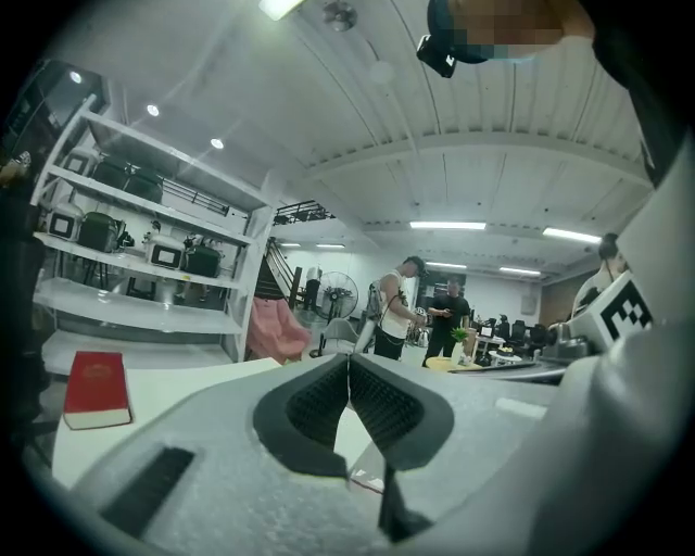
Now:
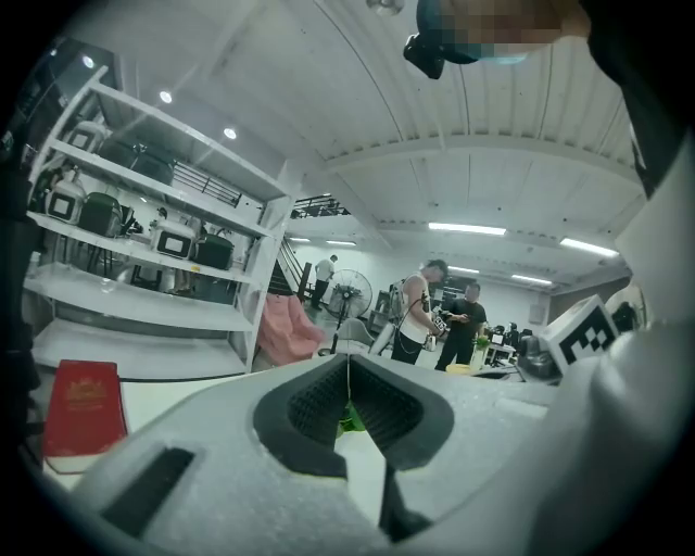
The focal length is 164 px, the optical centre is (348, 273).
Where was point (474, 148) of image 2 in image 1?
[444, 147]
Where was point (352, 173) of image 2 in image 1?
[333, 178]
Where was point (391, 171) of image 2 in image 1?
[370, 174]
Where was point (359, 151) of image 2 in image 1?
[338, 158]
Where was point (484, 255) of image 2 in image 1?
[471, 250]
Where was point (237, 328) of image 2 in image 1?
[227, 331]
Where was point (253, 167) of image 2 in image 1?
[234, 181]
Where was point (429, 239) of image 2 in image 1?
[415, 238]
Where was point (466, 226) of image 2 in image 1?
[446, 223]
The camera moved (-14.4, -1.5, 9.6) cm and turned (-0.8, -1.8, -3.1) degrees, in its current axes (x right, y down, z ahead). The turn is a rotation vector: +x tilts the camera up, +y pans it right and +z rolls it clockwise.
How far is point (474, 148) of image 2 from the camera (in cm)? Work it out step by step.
Same point in image 1: (444, 147)
Lens distortion: too large to triangulate
Depth ≈ 112.3 cm
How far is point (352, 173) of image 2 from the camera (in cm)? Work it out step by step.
Same point in image 1: (333, 178)
Lens distortion: too large to triangulate
Depth ≈ 246.6 cm
